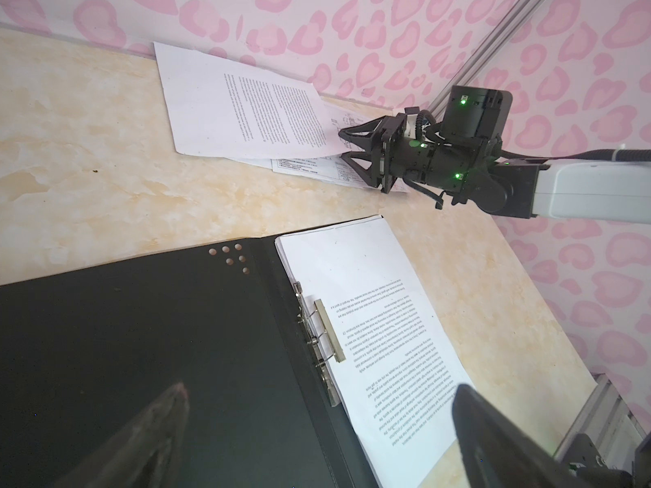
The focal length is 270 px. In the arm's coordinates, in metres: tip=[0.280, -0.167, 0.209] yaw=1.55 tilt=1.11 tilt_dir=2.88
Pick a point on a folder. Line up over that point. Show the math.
Folder: at (127, 338)
Spot straight below the gripper: (215, 426)
Gap right in the image ≈ -0.086 m
Gap up in the image ≈ 0.061 m
Image right, in the arm's axes = (cos(yaw), sin(yaw)) = (cos(1.55), sin(1.55)) = (0.021, 1.000)
Image up, in the arm's axes = (-sin(yaw), cos(yaw)) = (-1.000, 0.021)
Move = gap right × image right + gap up × image up = -0.086 × (0.021, 1.000) + 0.061 × (-1.000, 0.021) = (-0.063, -0.085) m
Goal = tip + move = (0.280, -0.167) + (-0.063, -0.085) = (0.217, -0.252) m
Length of the move = √((-0.063)² + (-0.085)²) = 0.106 m
Lined up to begin with (within 0.02 m)? 0.106 ≥ 0.02, so no
